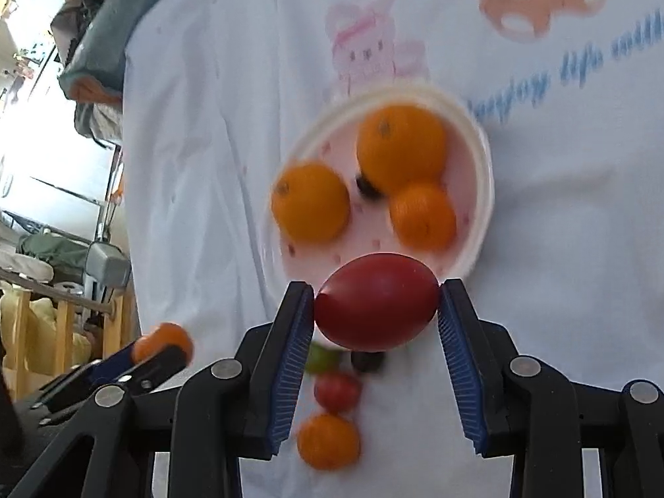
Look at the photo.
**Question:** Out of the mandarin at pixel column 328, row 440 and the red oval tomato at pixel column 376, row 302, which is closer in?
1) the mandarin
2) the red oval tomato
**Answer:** 2

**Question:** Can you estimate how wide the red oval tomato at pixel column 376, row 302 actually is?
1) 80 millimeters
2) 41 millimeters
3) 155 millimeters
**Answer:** 2

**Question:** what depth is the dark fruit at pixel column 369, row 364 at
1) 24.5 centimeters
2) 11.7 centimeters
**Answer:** 1

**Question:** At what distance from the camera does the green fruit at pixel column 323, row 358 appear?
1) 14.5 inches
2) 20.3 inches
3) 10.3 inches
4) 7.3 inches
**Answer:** 3

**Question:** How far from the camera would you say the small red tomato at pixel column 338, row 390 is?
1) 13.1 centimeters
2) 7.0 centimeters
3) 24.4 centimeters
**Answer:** 3

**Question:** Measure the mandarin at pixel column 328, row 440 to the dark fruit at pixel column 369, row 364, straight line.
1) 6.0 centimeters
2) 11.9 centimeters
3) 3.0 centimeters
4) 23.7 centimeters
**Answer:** 1

